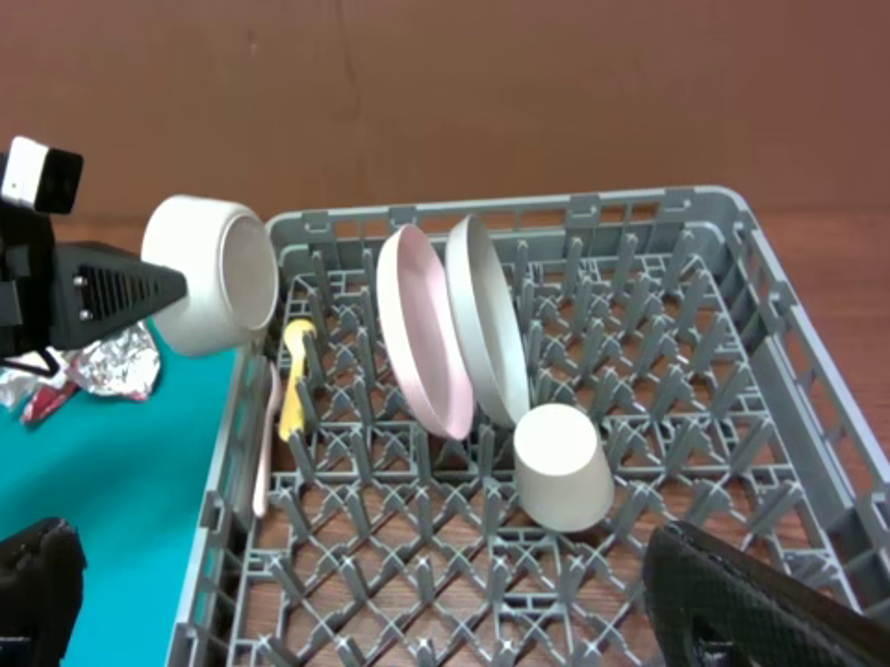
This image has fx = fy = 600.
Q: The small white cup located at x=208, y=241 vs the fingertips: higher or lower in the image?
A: The small white cup located at x=208, y=241 is higher in the image.
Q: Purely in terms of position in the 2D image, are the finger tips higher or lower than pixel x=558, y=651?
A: In the 2D image, the finger tips appear higher than pixel x=558, y=651.
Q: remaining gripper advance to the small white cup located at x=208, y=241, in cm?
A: Roughly 31.0 cm.
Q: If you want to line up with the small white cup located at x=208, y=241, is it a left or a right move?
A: That's left.
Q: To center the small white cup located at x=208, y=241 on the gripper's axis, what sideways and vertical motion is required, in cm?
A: It's 10.2 cm to the left and 3.9 cm down.
